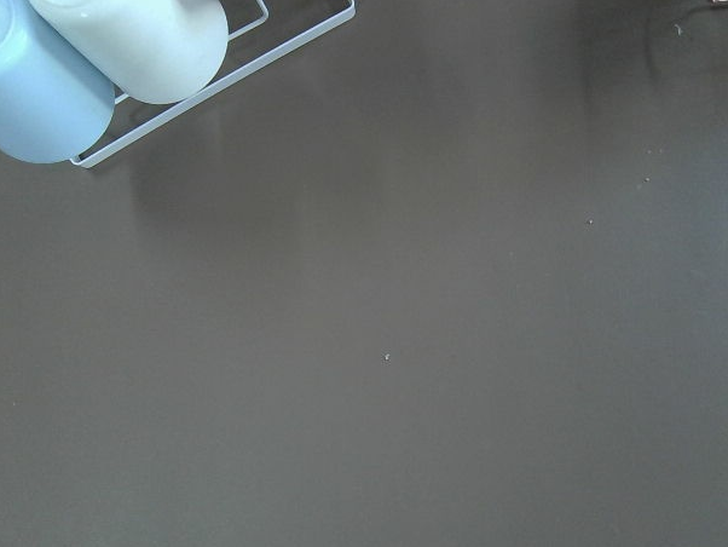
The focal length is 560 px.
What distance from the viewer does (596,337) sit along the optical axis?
1.286 ft

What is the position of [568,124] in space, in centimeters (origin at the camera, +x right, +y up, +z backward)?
(14.2, 10.3, -38.9)

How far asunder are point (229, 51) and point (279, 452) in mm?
284

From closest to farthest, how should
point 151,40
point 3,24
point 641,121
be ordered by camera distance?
point 3,24, point 151,40, point 641,121

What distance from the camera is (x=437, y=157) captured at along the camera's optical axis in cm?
39.2

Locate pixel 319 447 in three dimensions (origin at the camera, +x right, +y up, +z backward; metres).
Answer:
(-0.031, -0.123, -0.399)

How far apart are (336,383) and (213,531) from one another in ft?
0.458

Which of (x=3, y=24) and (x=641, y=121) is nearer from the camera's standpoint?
(x=3, y=24)

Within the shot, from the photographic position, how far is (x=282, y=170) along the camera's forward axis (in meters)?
0.395

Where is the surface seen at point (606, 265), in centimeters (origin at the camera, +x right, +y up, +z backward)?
(16.8, 0.5, -39.1)

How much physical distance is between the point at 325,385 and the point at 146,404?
129mm

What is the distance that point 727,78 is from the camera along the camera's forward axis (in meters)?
0.386

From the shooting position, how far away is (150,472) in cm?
40.2

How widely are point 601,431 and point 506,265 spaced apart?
0.134 meters

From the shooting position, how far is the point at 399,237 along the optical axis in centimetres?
39.4

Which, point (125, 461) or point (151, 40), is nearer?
point (151, 40)

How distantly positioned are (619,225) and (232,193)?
27.1 centimetres

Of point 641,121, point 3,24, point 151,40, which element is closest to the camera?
point 3,24

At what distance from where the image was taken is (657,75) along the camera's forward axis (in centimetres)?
38.7

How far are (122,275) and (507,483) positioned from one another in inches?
12.17

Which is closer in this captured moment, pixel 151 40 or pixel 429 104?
pixel 151 40

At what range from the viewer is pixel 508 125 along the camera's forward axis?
1.280 feet

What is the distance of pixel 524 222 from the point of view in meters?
0.392
